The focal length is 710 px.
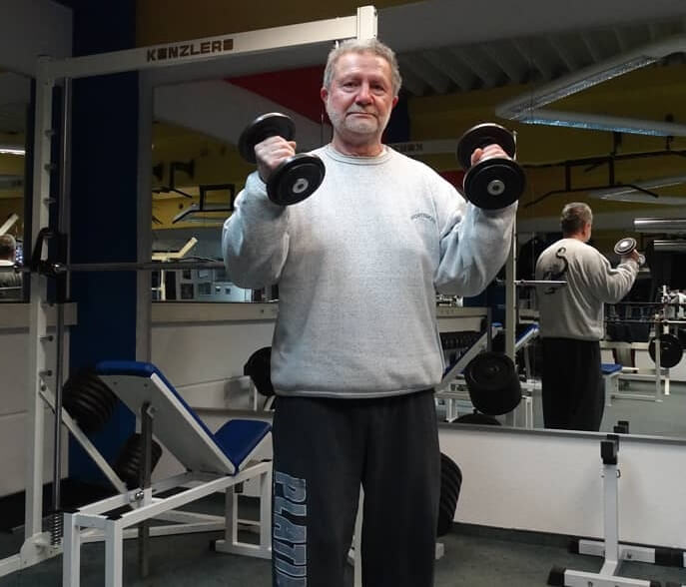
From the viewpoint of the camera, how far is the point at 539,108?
9.07 feet

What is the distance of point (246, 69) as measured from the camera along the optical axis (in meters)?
3.09

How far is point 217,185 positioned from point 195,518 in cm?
144

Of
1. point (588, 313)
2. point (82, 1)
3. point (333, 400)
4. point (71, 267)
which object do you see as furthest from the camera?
point (82, 1)

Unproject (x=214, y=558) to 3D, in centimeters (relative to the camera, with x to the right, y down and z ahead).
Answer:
(-44, 91, 243)

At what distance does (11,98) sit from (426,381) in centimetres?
261

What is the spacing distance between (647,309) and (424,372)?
1.80m

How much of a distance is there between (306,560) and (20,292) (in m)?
2.34

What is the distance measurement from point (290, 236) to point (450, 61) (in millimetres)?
2017

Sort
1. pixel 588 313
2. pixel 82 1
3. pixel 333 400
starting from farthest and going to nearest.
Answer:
pixel 82 1, pixel 588 313, pixel 333 400

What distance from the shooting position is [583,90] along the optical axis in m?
2.72

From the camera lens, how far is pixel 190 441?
2111mm

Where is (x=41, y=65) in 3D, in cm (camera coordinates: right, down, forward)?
(-99, -75, 232)

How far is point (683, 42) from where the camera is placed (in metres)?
2.38

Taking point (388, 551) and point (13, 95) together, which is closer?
point (388, 551)

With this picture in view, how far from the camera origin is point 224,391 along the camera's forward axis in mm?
3129

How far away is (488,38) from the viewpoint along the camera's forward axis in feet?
8.92

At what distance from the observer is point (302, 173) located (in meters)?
0.96

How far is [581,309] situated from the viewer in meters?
2.66

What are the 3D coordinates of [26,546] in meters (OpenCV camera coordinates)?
(-1.00, 0.80, 2.25)

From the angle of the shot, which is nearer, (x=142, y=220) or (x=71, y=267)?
(x=71, y=267)

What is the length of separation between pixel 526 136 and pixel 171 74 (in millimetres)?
1592
